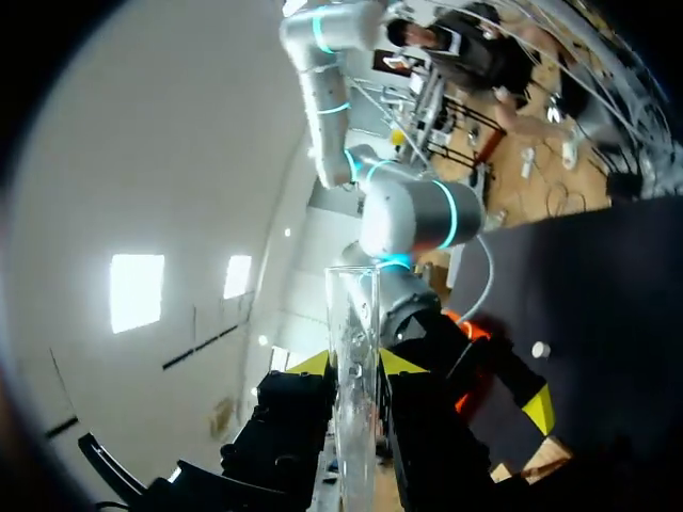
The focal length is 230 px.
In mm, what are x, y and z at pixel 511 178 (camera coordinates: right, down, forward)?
(1317, -735, 1439)

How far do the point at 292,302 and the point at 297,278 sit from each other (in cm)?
58.7

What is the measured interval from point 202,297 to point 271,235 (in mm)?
1775

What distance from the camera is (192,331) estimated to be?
2.060 meters

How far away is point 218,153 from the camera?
5.797 feet

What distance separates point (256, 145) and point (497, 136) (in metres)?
2.780

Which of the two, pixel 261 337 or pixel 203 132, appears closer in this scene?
pixel 203 132

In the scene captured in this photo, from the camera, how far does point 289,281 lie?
17.457 feet

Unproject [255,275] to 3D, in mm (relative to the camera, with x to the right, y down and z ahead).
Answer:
(-1670, 148, 3650)

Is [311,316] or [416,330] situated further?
[311,316]

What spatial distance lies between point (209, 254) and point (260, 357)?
3.249m

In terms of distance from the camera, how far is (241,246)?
2.924 metres

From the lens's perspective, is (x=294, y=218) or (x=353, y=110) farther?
(x=353, y=110)

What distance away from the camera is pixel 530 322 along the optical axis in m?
0.284

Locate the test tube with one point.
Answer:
(352,351)

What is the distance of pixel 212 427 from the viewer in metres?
2.545

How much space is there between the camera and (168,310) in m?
1.606

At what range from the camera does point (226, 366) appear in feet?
10.004
